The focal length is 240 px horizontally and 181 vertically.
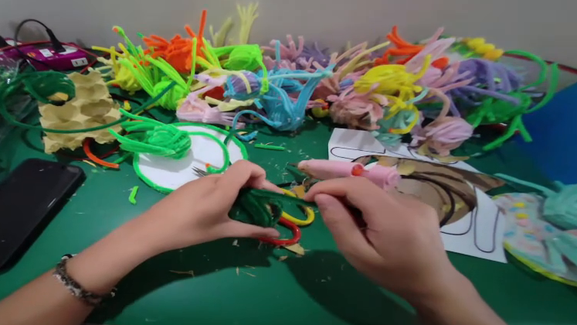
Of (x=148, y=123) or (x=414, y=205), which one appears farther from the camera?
(x=148, y=123)

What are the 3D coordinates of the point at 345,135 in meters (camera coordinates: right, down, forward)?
(0.078, -0.051, 0.431)

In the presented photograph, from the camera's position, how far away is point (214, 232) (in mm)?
175

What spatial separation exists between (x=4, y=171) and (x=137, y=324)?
288 millimetres

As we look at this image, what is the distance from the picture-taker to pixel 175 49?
1.179ft

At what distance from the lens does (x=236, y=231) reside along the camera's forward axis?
18.7 centimetres

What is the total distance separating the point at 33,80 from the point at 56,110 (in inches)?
2.01

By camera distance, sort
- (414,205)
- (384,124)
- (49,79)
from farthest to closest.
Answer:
(384,124)
(49,79)
(414,205)

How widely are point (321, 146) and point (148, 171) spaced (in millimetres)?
266

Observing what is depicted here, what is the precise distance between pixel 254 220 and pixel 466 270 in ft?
0.948

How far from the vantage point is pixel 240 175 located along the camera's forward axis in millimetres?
180

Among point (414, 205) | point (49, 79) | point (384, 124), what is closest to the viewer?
point (414, 205)

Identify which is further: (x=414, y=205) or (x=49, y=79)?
(x=49, y=79)

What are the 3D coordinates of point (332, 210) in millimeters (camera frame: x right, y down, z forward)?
(27, 41, 172)

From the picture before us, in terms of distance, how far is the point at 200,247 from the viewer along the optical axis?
0.232 metres

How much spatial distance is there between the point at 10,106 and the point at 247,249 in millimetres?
430

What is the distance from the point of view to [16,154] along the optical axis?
23.2cm

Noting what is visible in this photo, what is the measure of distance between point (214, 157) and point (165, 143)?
75mm

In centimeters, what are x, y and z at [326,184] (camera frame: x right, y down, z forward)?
(2.2, 1.9, 17.3)

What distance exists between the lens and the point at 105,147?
0.934ft

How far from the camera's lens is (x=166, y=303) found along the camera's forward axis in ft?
0.592

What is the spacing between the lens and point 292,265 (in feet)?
0.849
